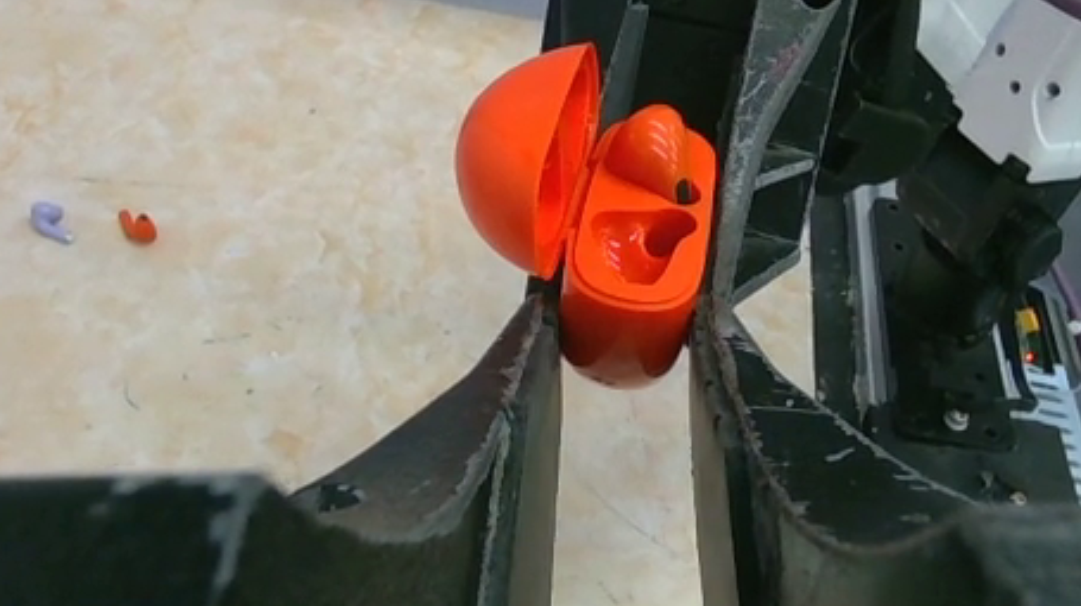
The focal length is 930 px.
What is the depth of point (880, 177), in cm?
34.5
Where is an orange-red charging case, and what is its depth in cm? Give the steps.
Position in the image: (614, 210)
Edge pixels: (511, 69), (687, 323)
Apparent span = √((687 − 511)² + (323 − 69)²) = 309 px
True span ≈ 4.6 cm
Distance from the camera = focal length × true span ÷ apparent span = 930 × 4.6 ÷ 309 = 13.8 cm
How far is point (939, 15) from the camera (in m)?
0.342
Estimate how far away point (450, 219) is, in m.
0.598
